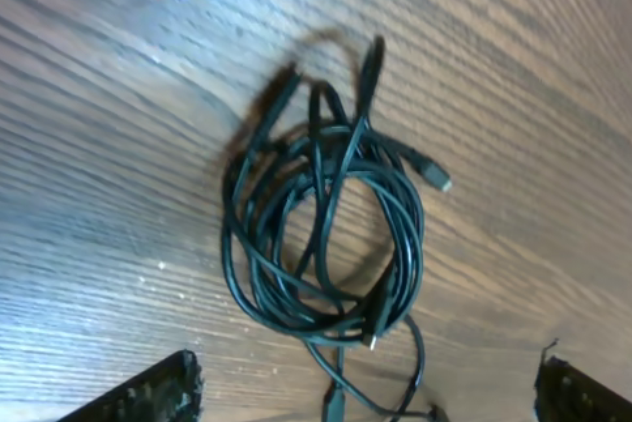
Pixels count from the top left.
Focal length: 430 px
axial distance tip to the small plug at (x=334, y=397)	13.0 centimetres
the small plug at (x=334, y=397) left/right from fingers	Left 2.6 centimetres
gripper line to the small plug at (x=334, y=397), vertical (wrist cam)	Down 15.2 centimetres
